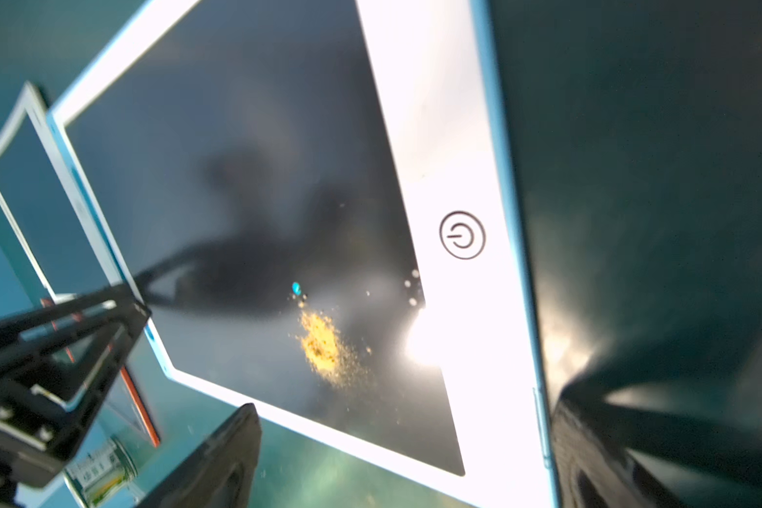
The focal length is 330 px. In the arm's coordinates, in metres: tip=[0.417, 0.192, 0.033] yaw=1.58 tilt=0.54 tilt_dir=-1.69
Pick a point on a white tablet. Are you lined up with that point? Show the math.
White tablet: at (279, 130)
Going straight down, the gripper lands at: (432, 379)
Error right in the picture ≈ -0.061 m
Error up in the picture ≈ 0.073 m
Picture right, in the arm's axes = (cos(yaw), sin(yaw)) = (cos(1.58), sin(1.58)) = (-0.009, 1.000)
Picture up, in the arm's axes = (-sin(yaw), cos(yaw)) = (-1.000, -0.009)
Move = error right · picture right + error up · picture up = -0.061 · (-0.009, 1.000) + 0.073 · (-1.000, -0.009) = (-0.072, -0.062) m
New position = tip + move = (0.417, 0.192) + (-0.072, -0.062) = (0.345, 0.130) m
Length of the move = √((-0.072)² + (-0.062)²) = 0.095 m
Lined up (within 0.02 m)? 0.095 ≥ 0.02, so no
